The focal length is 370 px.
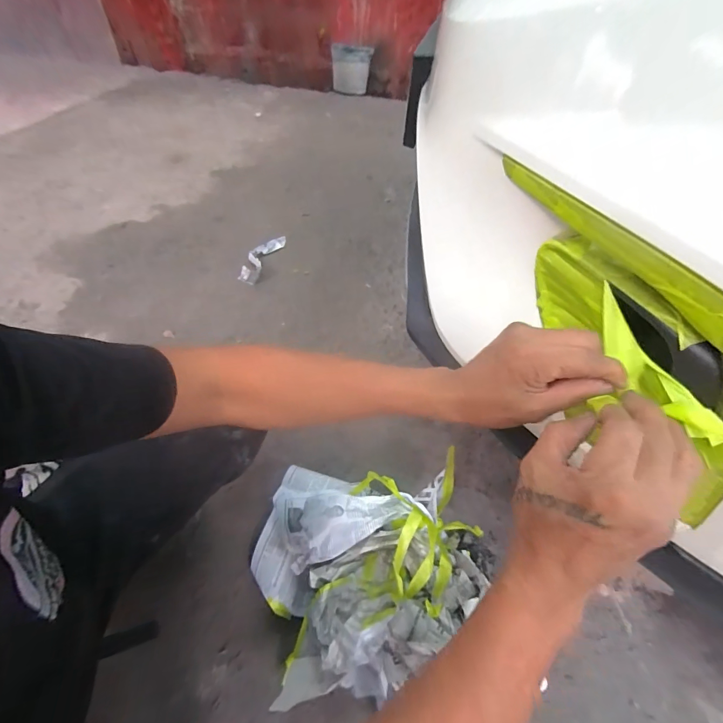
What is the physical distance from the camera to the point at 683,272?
239 mm

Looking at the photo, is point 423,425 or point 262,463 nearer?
point 262,463

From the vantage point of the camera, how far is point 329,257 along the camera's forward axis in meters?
1.196

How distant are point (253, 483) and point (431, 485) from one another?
1.154 ft

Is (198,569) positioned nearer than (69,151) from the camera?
Yes

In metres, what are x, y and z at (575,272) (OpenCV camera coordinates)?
(0.190, -0.079, 0.325)

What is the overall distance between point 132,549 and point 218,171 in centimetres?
149.9

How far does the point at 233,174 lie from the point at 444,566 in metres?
1.600

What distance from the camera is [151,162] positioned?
5.036 feet

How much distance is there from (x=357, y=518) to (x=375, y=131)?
1.831 m

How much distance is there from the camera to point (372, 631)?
0.457 m

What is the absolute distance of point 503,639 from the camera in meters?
0.235

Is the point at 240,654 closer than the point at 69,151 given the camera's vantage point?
Yes

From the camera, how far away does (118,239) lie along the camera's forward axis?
3.981 ft

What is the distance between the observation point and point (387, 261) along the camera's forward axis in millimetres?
1188

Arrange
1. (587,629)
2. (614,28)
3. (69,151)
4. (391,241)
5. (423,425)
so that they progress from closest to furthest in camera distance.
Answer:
(614,28)
(587,629)
(423,425)
(391,241)
(69,151)

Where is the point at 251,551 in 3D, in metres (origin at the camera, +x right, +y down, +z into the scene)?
(-0.200, 0.345, 0.662)

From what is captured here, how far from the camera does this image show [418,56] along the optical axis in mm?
588

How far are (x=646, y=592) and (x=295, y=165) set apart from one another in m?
1.779

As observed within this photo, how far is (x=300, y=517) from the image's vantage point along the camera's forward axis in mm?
563

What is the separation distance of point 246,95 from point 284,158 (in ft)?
2.206

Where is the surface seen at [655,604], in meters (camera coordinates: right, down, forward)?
(0.513, 0.422, 0.636)

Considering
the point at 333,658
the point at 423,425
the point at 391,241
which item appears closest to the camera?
the point at 333,658
